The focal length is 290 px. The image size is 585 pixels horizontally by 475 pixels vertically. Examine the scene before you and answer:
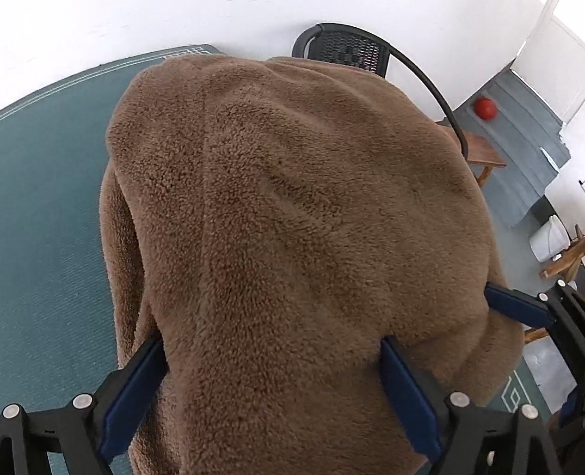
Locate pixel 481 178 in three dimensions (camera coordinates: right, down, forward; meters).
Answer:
(1.143, -0.374, 1.412)

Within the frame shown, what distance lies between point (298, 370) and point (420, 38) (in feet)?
4.09

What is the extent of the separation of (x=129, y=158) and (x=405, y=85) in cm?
124.1

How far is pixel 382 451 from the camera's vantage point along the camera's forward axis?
7.8cm

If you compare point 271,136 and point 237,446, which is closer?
point 237,446

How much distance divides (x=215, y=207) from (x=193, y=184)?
0.045 feet

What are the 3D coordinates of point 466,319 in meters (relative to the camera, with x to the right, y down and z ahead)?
(0.080, 0.035, 0.108)

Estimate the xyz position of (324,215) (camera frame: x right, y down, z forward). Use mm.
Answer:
(12, -8, 108)

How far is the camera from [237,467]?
0.208 feet

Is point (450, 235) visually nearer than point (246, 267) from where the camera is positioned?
No

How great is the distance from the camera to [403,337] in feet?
0.33

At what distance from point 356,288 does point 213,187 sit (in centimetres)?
6.3

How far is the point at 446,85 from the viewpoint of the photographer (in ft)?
3.96

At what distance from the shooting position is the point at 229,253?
88mm

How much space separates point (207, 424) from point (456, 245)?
130 mm

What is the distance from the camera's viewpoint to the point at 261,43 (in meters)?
0.60

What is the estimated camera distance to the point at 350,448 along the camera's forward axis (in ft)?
0.25

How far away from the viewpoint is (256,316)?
0.275 feet

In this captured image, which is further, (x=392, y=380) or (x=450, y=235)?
(x=450, y=235)

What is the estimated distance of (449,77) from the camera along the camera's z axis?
1157 millimetres
